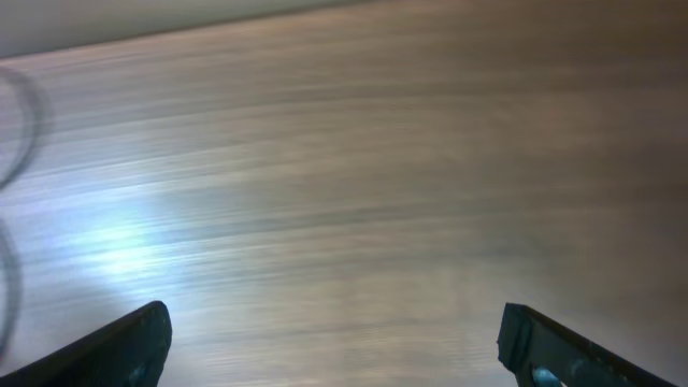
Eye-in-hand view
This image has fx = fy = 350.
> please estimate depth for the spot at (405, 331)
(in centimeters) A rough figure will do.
33 cm.
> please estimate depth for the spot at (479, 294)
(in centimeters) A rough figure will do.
33 cm.
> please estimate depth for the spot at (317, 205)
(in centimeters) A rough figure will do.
35 cm.
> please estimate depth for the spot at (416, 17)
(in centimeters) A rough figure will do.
37 cm.
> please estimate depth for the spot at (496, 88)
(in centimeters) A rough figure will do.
36 cm.
